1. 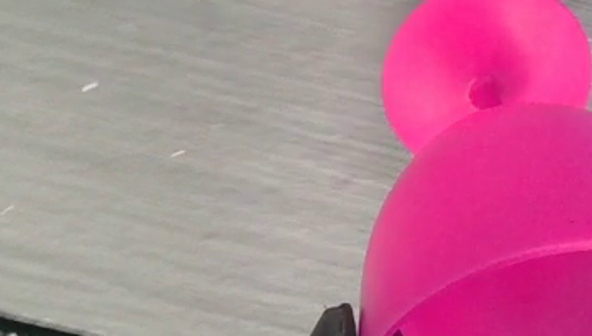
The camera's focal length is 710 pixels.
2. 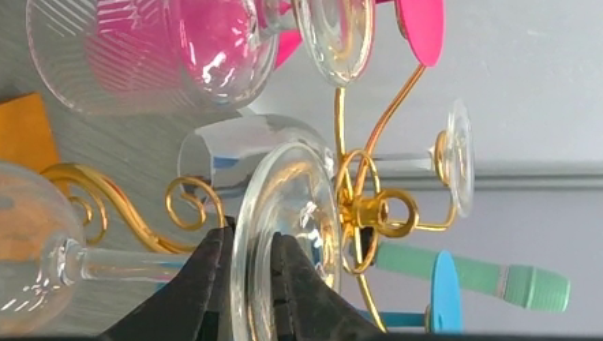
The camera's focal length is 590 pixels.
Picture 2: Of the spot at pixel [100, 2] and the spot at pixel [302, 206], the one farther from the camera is the spot at pixel [100, 2].
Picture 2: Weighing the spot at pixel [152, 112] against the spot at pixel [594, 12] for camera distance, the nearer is the spot at pixel [152, 112].
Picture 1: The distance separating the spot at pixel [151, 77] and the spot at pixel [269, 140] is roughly 6.0cm.
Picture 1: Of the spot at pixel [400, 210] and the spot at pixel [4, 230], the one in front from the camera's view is the spot at pixel [400, 210].
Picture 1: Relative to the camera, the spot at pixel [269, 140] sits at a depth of 33.8cm.
